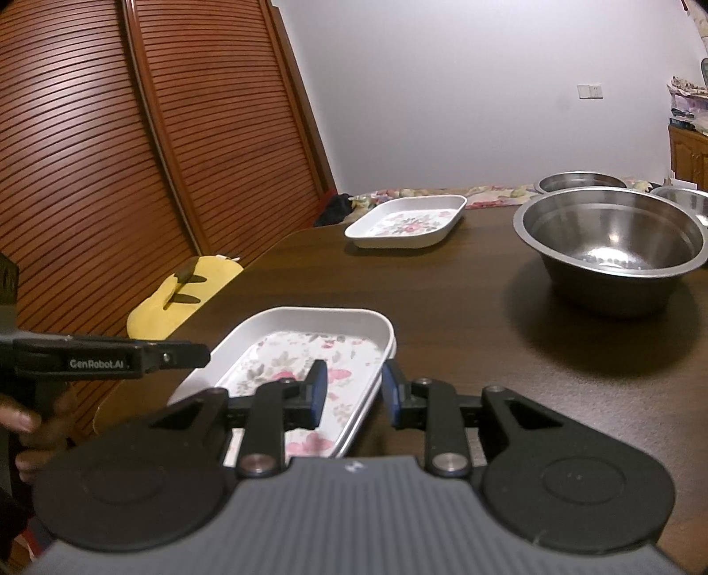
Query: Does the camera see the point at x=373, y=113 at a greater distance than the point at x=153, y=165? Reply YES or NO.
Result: YES
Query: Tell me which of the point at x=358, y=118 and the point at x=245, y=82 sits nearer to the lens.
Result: The point at x=245, y=82
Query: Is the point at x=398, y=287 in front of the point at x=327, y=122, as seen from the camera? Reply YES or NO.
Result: YES
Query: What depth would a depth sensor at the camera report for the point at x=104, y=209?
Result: 64.7 centimetres
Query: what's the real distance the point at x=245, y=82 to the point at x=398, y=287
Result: 115.2 centimetres
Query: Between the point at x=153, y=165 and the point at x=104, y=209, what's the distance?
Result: 20.8 centimetres
